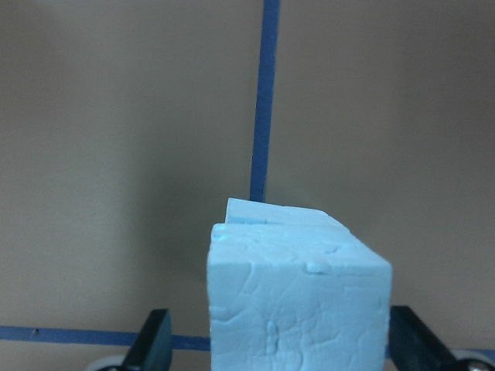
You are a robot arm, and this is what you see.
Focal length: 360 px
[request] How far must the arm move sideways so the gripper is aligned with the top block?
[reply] right: 0.004 metres
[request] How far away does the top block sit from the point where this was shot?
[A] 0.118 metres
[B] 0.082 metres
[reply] A
